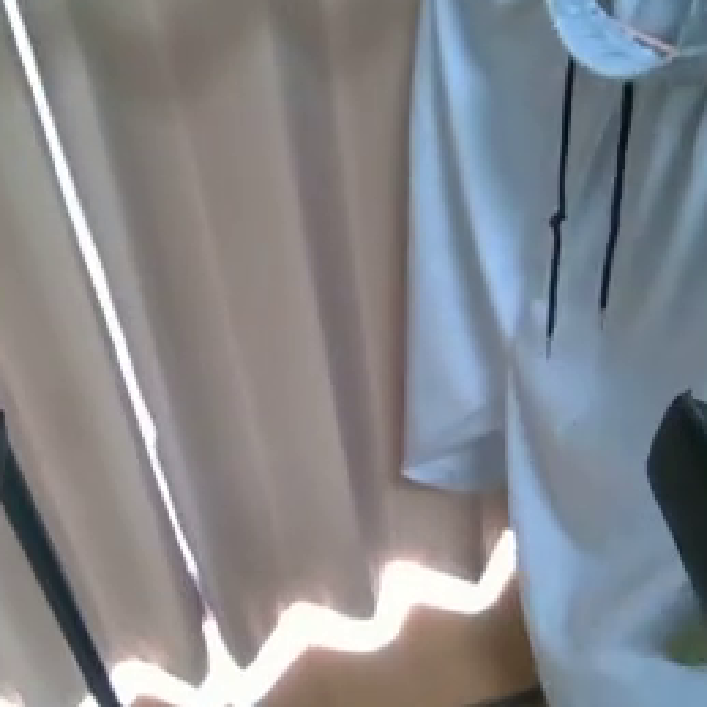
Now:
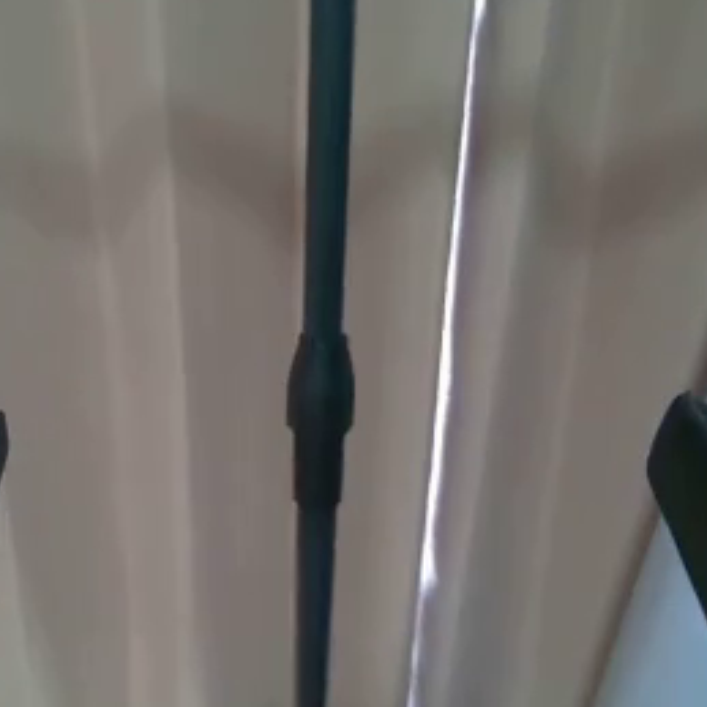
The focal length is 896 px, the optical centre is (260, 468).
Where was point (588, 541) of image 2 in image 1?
[265, 356]
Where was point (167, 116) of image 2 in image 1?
out of view
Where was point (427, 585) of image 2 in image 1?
[151, 440]
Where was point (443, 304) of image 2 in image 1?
[62, 195]
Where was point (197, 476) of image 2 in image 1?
out of view
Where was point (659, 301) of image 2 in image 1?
[242, 142]
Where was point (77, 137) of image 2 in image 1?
out of view
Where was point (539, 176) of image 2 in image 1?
[99, 61]
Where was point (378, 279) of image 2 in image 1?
out of view
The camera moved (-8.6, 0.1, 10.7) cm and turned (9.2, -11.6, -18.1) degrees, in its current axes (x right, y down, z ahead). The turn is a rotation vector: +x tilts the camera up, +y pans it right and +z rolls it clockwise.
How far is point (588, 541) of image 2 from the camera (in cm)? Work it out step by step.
Match in image 1: (265, 356)
Lens distortion: small
With the camera's turn undone = (265, 356) rotated by (-9.2, 11.6, 18.1) degrees = (459, 534)
Shift in x = 459 − 588 = -129 px
Pixels from centre = 459 − 260 = 199 px
Depth = (focal length × move right − pixels from centre × move ahead) / shift = (896 × (-8.6) − 199 × 10.7) / (-129) = (-7705.6 − 2129.3) / (-129) = -9834.9 / (-129) = 76.2 cm
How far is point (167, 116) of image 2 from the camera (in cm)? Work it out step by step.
Match in image 1: out of view, so can't triangulate
Estimated depth ≈ 59.9 cm
